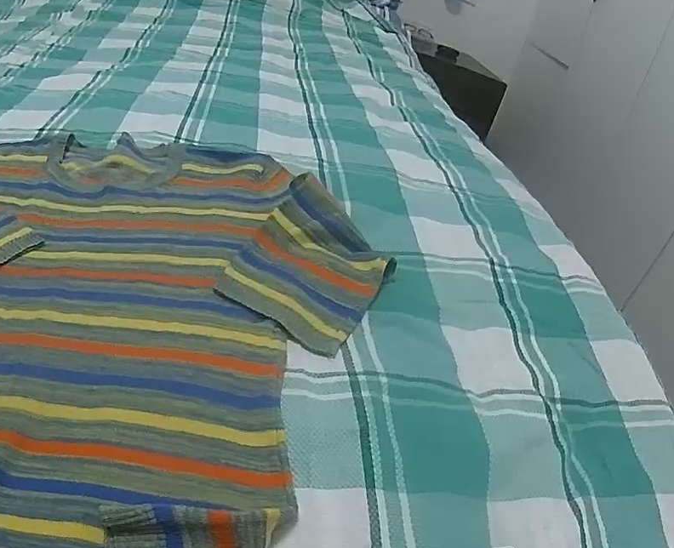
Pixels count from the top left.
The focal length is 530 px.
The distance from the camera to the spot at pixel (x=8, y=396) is 28.0 cm.
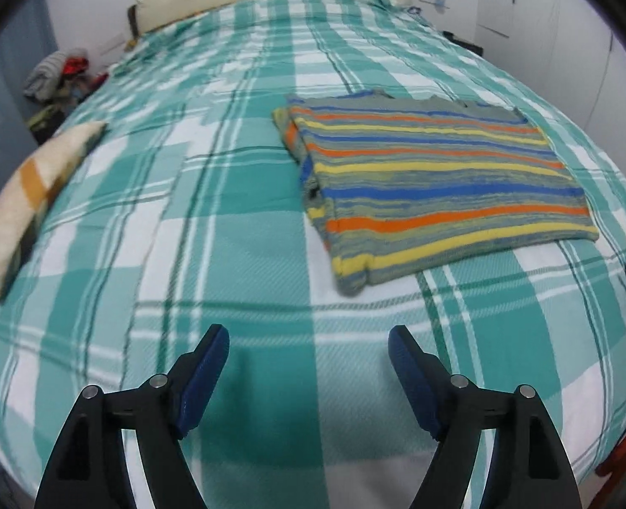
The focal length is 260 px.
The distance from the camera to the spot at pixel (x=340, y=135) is 24.1 cm.
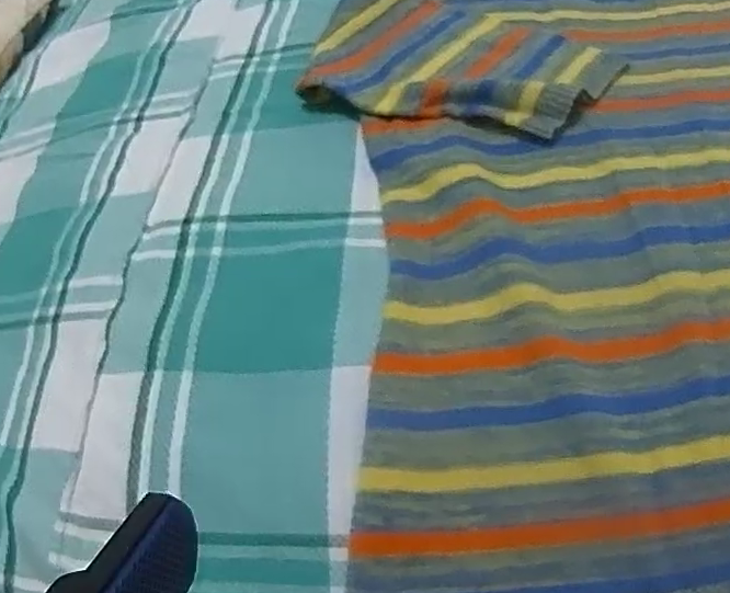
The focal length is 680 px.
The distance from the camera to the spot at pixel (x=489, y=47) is 41.2 cm.
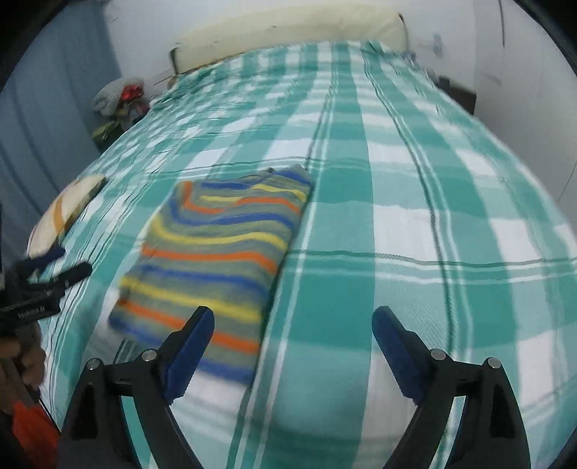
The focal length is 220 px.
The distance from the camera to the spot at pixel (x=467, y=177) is 27.1 cm.
